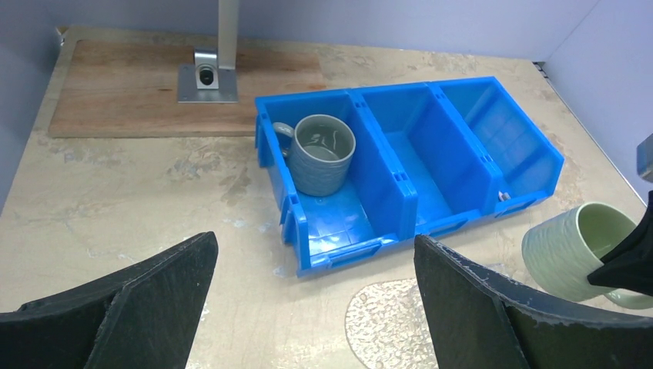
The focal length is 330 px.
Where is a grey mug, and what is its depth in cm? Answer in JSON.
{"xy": [323, 165], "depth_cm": 45.8}
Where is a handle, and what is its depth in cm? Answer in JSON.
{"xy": [286, 131], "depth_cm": 48.2}
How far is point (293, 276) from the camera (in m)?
0.449
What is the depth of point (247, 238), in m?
0.464
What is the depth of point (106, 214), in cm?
44.1
